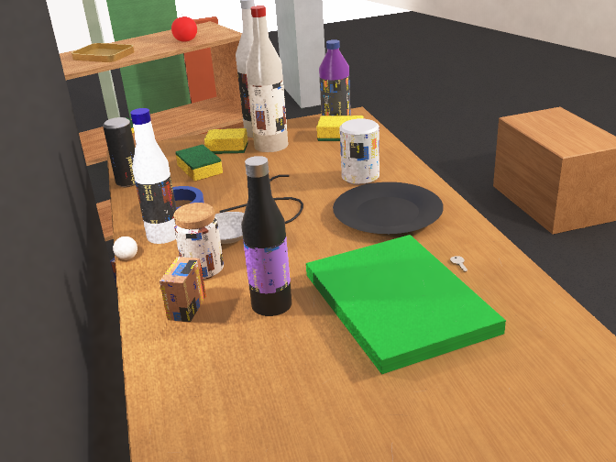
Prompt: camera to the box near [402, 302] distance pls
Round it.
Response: around 0.9 m

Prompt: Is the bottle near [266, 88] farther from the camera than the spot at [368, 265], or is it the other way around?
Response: the bottle near [266, 88]

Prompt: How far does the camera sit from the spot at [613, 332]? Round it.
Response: around 2.2 m

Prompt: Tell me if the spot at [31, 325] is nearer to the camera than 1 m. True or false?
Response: true

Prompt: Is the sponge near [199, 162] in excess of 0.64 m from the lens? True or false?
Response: true

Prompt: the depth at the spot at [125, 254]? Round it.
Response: around 1.1 m

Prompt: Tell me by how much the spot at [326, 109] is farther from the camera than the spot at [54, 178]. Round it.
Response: around 0.6 m

